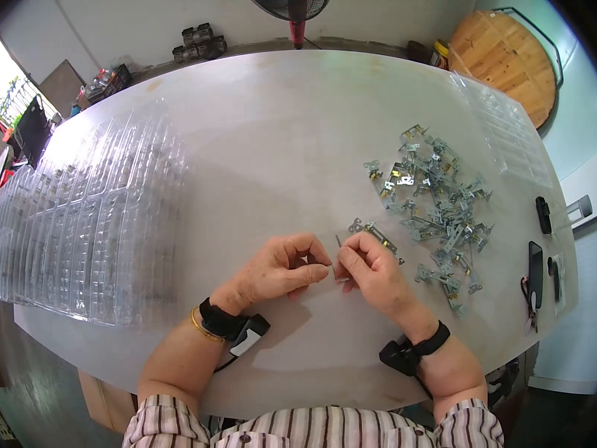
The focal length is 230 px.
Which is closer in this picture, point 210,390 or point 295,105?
point 210,390

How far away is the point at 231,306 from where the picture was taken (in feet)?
0.923

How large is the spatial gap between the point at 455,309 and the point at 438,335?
12.5 cm

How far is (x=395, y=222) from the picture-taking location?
38.4cm

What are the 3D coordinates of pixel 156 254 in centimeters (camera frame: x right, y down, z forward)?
(-20.3, 4.3, 28.5)

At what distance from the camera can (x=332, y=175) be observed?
41.4 cm

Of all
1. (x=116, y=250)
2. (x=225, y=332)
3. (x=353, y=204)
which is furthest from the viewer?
(x=353, y=204)

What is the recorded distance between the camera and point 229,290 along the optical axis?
283 mm

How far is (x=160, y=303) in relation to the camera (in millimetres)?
277

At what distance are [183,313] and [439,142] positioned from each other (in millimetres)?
621

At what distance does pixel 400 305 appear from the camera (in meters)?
0.258

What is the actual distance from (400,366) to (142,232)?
42.0 centimetres

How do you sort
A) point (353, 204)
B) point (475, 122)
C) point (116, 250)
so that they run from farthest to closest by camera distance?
point (475, 122) > point (353, 204) > point (116, 250)

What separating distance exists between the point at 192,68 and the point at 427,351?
3.007ft

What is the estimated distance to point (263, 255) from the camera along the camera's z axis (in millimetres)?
286

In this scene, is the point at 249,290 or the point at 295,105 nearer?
the point at 249,290

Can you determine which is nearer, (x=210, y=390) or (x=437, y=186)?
(x=210, y=390)

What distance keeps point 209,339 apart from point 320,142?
0.404m

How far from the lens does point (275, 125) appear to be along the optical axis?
0.465 m

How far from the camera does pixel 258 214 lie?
0.393m

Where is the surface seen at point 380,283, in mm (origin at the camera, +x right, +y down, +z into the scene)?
(103, 72, 265)

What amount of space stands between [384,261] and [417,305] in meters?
0.076

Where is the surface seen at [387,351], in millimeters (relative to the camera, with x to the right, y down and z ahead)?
(135, 186, 285)
